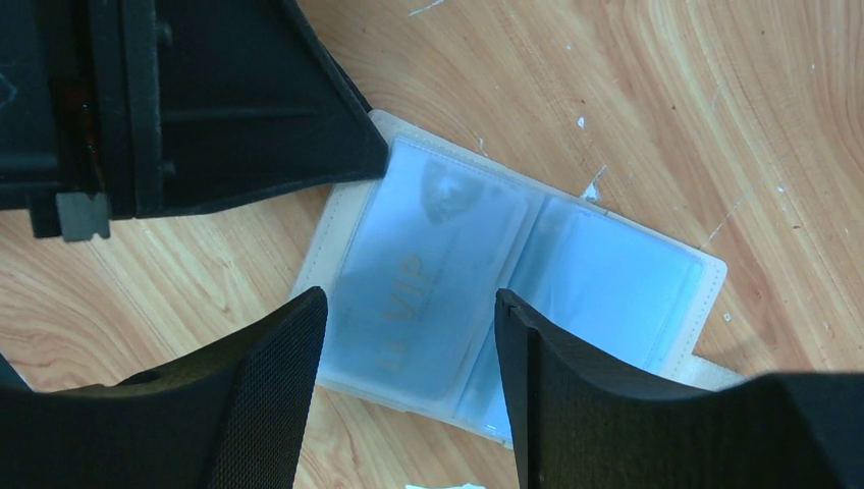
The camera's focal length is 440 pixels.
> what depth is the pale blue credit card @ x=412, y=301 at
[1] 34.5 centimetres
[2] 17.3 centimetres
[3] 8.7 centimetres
2
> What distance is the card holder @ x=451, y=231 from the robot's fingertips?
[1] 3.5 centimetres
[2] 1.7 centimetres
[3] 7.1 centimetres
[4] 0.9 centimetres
1
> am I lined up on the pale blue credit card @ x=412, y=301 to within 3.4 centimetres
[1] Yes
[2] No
1
